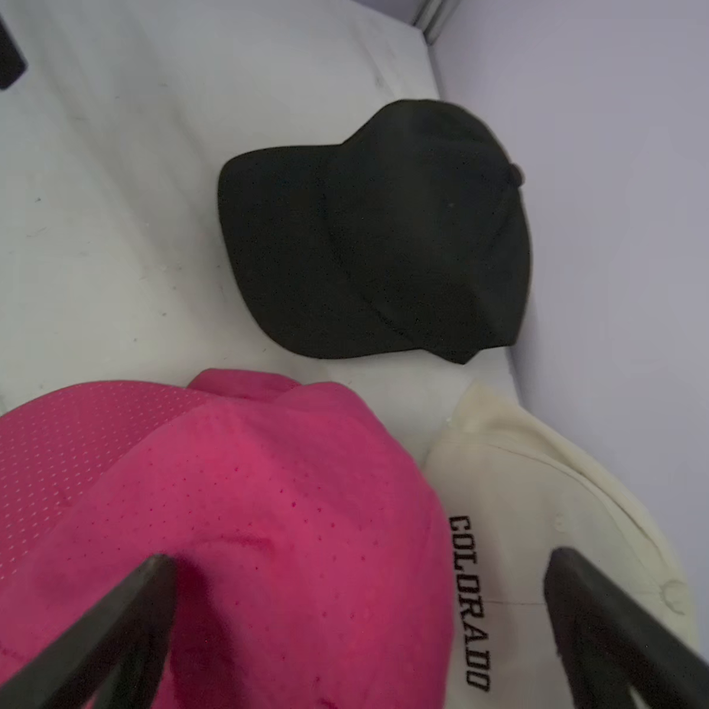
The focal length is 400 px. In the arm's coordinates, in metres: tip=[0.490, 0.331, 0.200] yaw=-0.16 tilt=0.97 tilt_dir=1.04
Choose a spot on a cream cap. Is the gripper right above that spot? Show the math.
Cream cap: at (553, 522)
Spot straight below the gripper: (223, 547)
Gap right in the image: about 0.161 m
Gap up in the image: about 0.014 m
Image right, in the arm's axes = (cos(yaw), sin(yaw)) = (cos(-0.16), sin(-0.16)) = (0.987, -0.159)
Image up, in the arm's axes = (-sin(yaw), cos(yaw)) = (0.159, 0.987)
Move = gap right * image right + gap up * image up = 0.161 * (0.987, -0.159) + 0.014 * (0.159, 0.987) = (0.161, -0.012) m
Goal = tip + move = (0.490, 0.331) + (0.161, -0.012) = (0.651, 0.319) m
Distance to move = sqrt(0.161^2 + (-0.012)^2) = 0.161 m
Lined up (within 0.02 m)? 0.161 >= 0.02, so no
